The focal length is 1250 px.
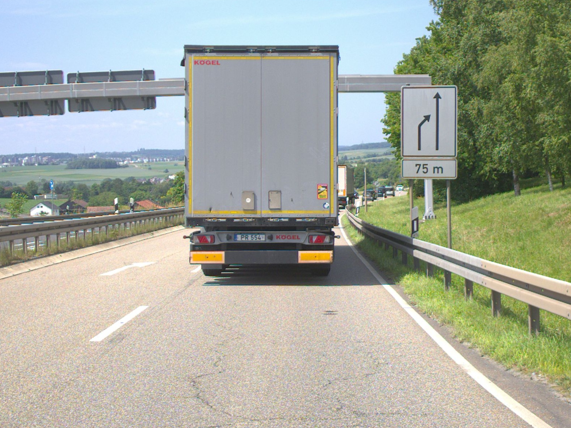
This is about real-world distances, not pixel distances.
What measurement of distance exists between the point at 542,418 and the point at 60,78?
50.2m

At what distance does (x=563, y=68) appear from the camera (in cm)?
3877

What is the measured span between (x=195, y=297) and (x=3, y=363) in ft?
24.2

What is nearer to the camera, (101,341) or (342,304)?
(101,341)

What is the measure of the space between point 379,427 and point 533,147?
45534mm

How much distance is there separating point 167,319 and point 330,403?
21.1ft

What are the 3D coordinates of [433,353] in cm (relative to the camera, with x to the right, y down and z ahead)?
(143, 134, 1214)

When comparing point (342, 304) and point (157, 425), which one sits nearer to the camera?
point (157, 425)

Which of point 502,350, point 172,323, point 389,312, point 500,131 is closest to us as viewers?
point 502,350

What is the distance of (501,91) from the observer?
53433 mm

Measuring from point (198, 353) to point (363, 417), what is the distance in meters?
3.59

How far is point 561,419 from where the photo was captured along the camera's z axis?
8619mm

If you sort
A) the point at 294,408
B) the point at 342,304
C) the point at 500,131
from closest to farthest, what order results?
the point at 294,408 < the point at 342,304 < the point at 500,131

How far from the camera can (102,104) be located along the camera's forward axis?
2233 inches

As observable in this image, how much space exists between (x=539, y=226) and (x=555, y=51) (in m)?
5.36

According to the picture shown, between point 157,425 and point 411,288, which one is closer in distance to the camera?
point 157,425

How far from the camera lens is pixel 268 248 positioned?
22770mm

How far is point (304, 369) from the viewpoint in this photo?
10959 mm

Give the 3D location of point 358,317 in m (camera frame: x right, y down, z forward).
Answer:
(0.91, 1.30, 15.70)

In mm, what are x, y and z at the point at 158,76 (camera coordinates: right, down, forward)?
(-5728, -6153, 56400)

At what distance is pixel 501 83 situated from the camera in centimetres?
5243

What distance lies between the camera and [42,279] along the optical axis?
23.1 m

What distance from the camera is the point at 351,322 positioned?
15.1m
